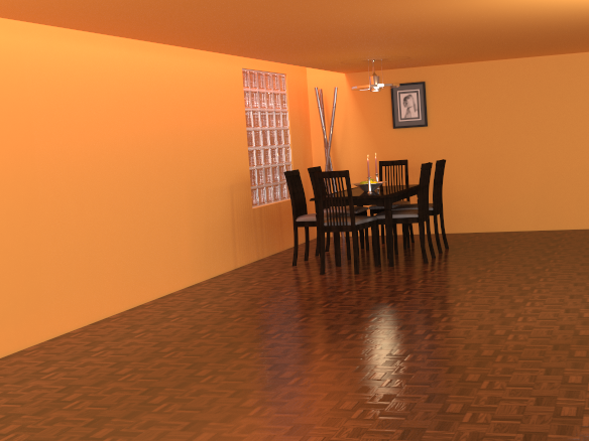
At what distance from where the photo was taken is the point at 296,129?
9.09m

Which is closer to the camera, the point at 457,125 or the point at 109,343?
the point at 109,343

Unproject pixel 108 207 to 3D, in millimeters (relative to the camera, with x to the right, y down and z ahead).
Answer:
(-1197, -82, 5858)

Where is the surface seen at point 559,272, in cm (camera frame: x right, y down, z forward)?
(187, 37, 622)

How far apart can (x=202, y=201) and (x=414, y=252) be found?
1976 millimetres

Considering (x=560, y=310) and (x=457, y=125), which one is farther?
(x=457, y=125)

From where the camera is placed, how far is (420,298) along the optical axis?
5634 millimetres

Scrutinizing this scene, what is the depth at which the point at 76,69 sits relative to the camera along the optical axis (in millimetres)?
5576

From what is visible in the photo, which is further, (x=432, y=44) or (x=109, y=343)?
(x=432, y=44)

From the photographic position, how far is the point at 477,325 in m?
4.73

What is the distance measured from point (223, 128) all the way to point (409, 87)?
243 centimetres

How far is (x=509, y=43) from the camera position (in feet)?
23.3

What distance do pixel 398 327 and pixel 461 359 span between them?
0.80 m

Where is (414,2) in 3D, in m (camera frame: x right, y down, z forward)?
(0.61, -1.12, 4.55)

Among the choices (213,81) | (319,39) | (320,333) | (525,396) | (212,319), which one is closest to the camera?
(525,396)

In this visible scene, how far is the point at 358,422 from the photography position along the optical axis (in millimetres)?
3288

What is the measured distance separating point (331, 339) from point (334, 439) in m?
1.55

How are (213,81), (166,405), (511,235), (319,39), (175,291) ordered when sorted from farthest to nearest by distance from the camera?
(511,235), (213,81), (175,291), (319,39), (166,405)

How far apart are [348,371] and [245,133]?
166 inches

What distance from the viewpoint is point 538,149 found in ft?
28.5

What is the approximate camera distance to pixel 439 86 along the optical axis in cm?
896

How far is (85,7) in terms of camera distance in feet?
13.6

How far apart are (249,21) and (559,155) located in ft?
15.4
